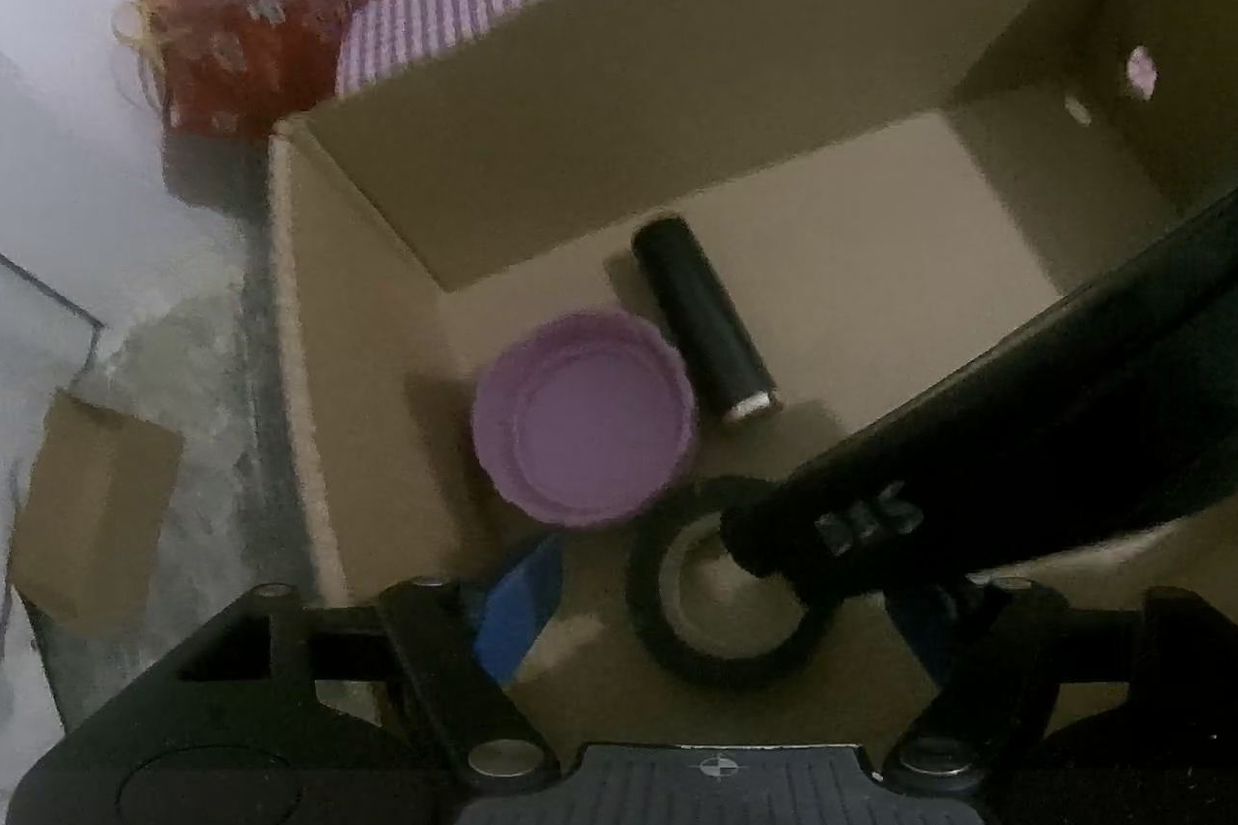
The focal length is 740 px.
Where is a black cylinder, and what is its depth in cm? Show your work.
Location: (701, 318)
Edge pixels: (671, 336), (734, 305)
Size in pixels = √((734 - 671)² + (336 - 305)²) = 70 px
Physical size ≈ 2.2 cm
Distance = focal length · physical size / size in pixels = 740 · 2.2 / 70 = 23.3 cm
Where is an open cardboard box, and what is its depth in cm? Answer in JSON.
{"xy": [720, 58], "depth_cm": 21.4}
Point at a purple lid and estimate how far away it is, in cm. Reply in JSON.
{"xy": [583, 416], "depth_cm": 23.1}
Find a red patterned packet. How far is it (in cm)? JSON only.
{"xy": [226, 48], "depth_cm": 60.2}
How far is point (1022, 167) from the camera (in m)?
0.27
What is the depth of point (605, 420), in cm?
23.0
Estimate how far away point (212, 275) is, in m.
0.82
